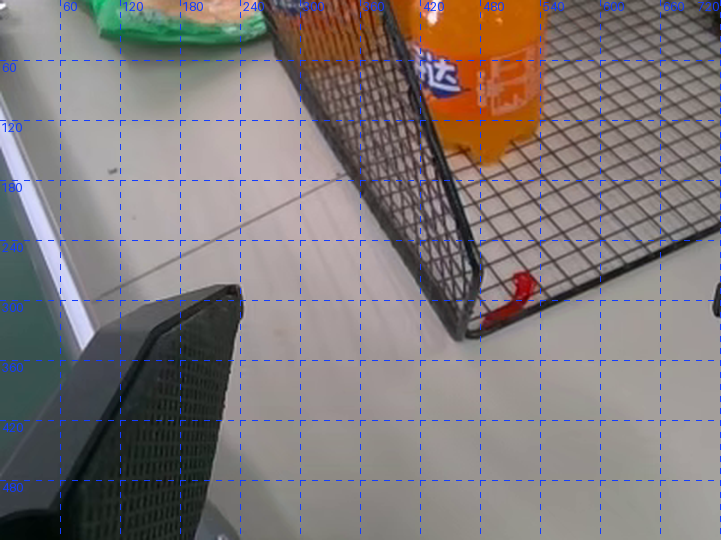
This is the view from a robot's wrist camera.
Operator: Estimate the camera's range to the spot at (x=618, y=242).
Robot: Depth: 30.5 cm.
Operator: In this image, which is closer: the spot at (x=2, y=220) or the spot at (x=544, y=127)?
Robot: The spot at (x=2, y=220), it seems.
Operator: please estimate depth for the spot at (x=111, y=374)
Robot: Roughly 7.5 cm.
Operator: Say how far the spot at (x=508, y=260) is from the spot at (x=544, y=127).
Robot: It comes to 9.4 cm.
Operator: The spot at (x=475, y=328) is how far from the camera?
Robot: Its depth is about 28.9 cm.
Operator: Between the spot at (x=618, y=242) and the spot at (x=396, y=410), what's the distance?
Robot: Around 12.4 cm, point to point.
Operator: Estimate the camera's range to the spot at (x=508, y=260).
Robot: That's 30.9 cm.
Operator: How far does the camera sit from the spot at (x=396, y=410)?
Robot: It's about 27.3 cm away.
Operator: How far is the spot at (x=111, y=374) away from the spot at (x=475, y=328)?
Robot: I'd say 22.7 cm.
